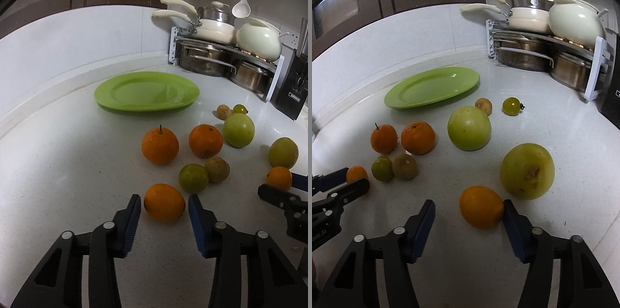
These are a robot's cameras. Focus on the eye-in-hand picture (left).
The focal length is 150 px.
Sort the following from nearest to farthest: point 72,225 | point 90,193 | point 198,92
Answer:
point 72,225 < point 90,193 < point 198,92

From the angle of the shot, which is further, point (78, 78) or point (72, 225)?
point (78, 78)

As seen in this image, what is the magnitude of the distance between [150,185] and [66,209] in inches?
3.76

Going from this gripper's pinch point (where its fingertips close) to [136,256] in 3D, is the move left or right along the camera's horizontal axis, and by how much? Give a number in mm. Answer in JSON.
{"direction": "left", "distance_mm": 26}

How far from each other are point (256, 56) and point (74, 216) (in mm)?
532

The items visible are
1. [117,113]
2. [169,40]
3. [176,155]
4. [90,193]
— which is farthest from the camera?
[169,40]

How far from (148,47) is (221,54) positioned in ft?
0.836

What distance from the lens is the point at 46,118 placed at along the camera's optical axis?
24.7cm

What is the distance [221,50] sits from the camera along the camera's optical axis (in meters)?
0.350

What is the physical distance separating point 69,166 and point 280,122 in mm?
449

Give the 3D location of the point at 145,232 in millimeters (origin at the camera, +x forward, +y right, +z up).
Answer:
(114, -8, -68)

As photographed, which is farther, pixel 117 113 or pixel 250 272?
pixel 117 113

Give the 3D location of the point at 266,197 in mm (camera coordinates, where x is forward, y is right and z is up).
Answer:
(116, 118, -44)

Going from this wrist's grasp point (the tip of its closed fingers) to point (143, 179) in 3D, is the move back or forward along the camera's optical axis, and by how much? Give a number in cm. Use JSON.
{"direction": "forward", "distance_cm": 2.3}

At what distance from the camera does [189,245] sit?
0.105 meters

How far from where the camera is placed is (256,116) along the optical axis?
26.0 cm

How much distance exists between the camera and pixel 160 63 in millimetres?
489

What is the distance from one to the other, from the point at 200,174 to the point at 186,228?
2.05 inches

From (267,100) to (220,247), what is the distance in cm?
46.5

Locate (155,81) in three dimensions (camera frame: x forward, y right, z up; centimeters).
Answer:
(33.8, 0.0, 18.5)

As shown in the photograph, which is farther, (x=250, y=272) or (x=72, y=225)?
(x=72, y=225)

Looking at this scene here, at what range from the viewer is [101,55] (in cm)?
33.7

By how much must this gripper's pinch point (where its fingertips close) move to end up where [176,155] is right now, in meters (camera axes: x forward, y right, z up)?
(0.031, 0.016, 0.040)

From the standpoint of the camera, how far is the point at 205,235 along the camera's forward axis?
2.62 inches

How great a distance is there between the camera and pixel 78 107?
26.6 centimetres

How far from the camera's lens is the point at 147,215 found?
0.410 ft

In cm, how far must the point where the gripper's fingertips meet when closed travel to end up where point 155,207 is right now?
2.4
